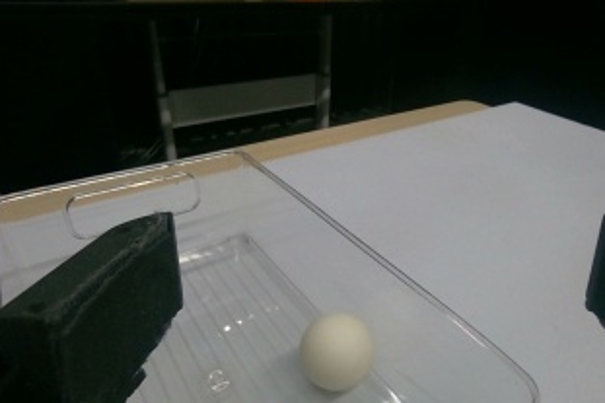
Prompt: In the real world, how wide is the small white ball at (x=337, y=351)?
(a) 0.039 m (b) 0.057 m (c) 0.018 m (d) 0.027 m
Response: a

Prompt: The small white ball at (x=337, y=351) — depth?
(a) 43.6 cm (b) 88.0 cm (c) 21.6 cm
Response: c

